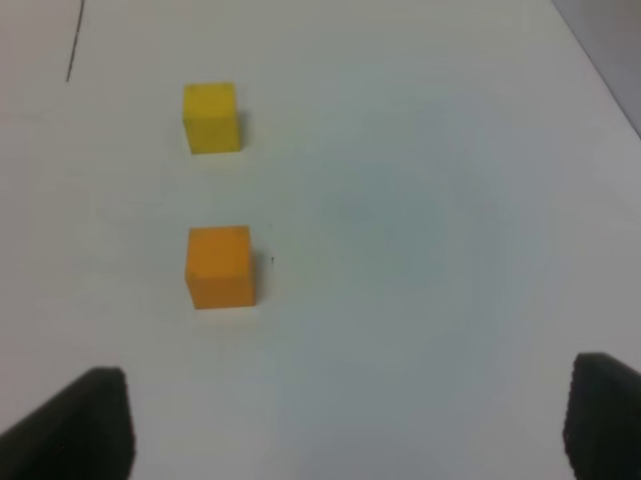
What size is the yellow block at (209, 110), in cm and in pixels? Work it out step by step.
True span ≈ 5.4 cm
Edge pixels: (208, 84), (213, 152)
Span in the image = √((213 - 208)² + (152 - 84)²) = 68 px
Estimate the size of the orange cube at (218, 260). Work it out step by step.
True span ≈ 5.4 cm
Edge pixels: (217, 227), (221, 307)
Span in the image = √((221 - 217)² + (307 - 227)²) = 80 px
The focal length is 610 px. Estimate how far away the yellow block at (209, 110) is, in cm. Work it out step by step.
Distance from the camera = focal length · true span / span in the image = 610 · 5.4 / 68 = 48.4 cm
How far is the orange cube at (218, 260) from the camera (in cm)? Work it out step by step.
Distance from the camera = focal length · true span / span in the image = 610 · 5.4 / 80 = 41.2 cm
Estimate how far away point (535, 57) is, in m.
0.59
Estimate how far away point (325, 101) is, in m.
0.55
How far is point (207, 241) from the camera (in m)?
0.40
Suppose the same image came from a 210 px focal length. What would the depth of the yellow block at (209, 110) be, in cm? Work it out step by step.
Distance from the camera = focal length · true span / span in the image = 210 · 5.4 / 68 = 16.7 cm
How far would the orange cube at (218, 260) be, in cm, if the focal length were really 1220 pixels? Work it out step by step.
Distance from the camera = focal length · true span / span in the image = 1220 · 5.4 / 80 = 82.3 cm
